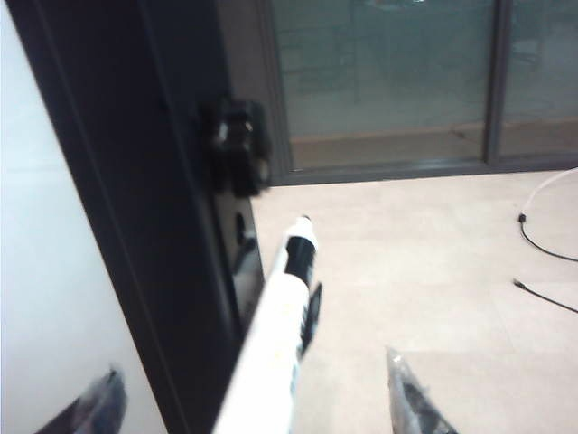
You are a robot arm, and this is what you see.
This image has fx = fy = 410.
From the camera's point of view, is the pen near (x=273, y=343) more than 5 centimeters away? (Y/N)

Y

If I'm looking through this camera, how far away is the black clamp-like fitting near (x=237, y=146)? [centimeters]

about 8.8 centimeters

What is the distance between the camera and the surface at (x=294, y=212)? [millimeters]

about 1970 millimeters

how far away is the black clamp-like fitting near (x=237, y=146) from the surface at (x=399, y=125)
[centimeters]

about 209.9 centimeters

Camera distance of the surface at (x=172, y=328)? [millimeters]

about 102 millimeters

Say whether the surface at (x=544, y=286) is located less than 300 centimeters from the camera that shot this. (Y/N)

Y

